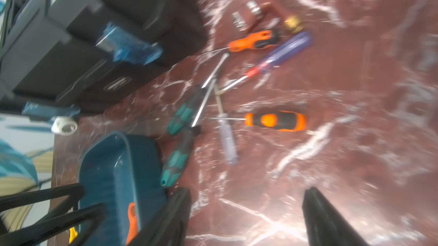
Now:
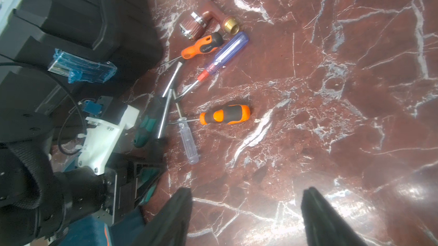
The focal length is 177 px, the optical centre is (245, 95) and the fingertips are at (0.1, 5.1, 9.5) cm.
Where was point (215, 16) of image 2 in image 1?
[274, 9]
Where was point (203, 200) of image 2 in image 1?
[237, 205]
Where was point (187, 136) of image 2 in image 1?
[227, 134]
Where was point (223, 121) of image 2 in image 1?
[273, 127]
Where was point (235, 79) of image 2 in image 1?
[288, 82]
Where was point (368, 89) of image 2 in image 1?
out of view
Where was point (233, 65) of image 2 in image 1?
[288, 66]
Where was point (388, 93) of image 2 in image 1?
out of view
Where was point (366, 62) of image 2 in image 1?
out of view
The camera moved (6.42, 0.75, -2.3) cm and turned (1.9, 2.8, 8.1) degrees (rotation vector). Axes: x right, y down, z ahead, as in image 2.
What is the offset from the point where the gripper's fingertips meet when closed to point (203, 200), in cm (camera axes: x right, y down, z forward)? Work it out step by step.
In image 1: (237, 205)
Lens distortion: small
Corrected for the turn = (237, 205) rotated by (-1.9, -2.8, -8.1) degrees = (244, 214)
Parallax in x = 244 - 203 = 41 px
Pixels from centre = 244 - 245 = -1 px
Depth = (focal length · move right - pixels from centre · move ahead) / parallax = (177 · 6.42 - (-1) · (-2.3)) / 41 = (1136.34 - 2.3) / 41 = 1134.04 / 41 = 27.7 cm
Right of the camera ≈ -6.6 cm
Down from the camera ≈ 15.2 cm
Offset = (right, down, depth) - fingertips = (-6.6, 15.2, 27.7) - (0.1, 5.1, 9.5) = (-6.7, 10.1, 18.2) cm
Would closing now pinch that exact spot? no
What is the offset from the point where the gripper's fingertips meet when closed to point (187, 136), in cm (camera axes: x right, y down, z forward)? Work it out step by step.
In image 1: (227, 134)
Lens distortion: small
Corrected for the turn = (227, 134) rotated by (-1.9, -2.8, -8.1) degrees = (224, 143)
Parallax in x = 224 - 187 = 37 px
Pixels from centre = 224 - 245 = -21 px
Depth = (focal length · move right - pixels from centre · move ahead) / parallax = (177 · 6.42 - (-21) · (-2.3)) / 37 = (1136.34 - 48.3) / 37 = 1088.04 / 37 = 29.4 cm
Right of the camera ≈ -9.7 cm
Down from the camera ≈ 6.4 cm
Offset = (right, down, depth) - fingertips = (-9.7, 6.4, 29.4) - (0.1, 5.1, 9.5) = (-9.8, 1.3, 19.9) cm
Would closing now pinch that exact spot? no
